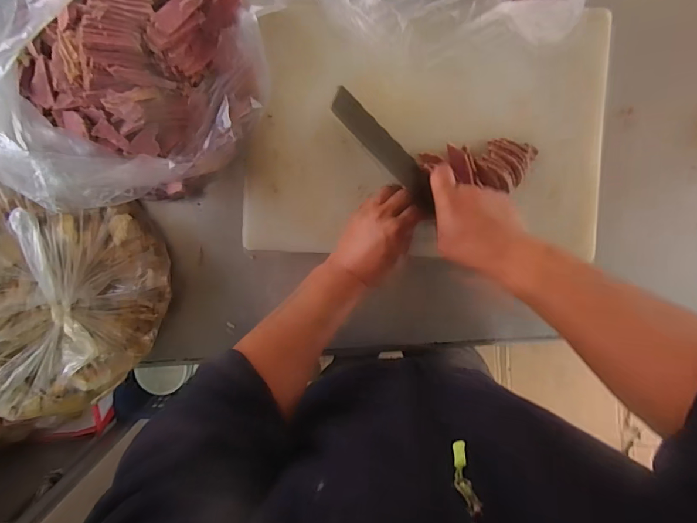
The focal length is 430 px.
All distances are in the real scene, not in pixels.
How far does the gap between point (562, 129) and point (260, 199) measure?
0.39 meters

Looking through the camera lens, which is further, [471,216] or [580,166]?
[580,166]

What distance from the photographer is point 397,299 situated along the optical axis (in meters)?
0.57

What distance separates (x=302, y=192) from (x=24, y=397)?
411mm

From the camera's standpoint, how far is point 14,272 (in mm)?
443

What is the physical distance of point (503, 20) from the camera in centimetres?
39.7

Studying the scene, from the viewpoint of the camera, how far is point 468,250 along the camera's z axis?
43.3cm

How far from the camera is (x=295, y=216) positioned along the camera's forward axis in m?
0.53

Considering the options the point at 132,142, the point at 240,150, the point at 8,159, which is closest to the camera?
the point at 8,159

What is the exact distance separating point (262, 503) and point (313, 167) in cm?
39.1

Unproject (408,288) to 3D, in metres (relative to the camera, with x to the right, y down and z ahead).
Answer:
(0.077, 0.036, 0.569)

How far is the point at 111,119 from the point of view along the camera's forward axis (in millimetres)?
444

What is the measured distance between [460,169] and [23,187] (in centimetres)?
47.6

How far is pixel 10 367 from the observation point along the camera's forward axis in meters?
0.46

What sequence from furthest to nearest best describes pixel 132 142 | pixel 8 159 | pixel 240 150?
pixel 240 150, pixel 132 142, pixel 8 159

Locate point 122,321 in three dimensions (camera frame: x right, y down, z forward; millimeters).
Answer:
(-269, 71, 485)

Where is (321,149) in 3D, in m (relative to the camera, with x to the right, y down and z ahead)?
(-0.036, -0.142, 0.541)

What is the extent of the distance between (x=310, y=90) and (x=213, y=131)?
5.61 inches

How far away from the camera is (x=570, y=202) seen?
56.3cm

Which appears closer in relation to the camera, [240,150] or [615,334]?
[615,334]

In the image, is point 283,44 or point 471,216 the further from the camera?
point 283,44

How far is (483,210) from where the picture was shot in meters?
0.44

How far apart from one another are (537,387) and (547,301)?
1.15m
